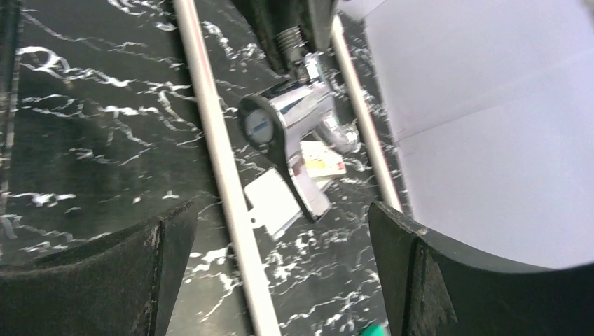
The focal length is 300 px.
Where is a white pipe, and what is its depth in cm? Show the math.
Pixel: (265, 321)
Edges: (214, 171), (235, 165)
Apparent span = √((235 - 214)² + (171 - 165)²) = 22 px
Actual span ≈ 2.6 cm
Depth = focal length × actual span / apparent span = 300 × 2.6 / 22 = 35.5 cm
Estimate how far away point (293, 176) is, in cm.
13.8
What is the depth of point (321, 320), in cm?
42.0
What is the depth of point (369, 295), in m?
0.510
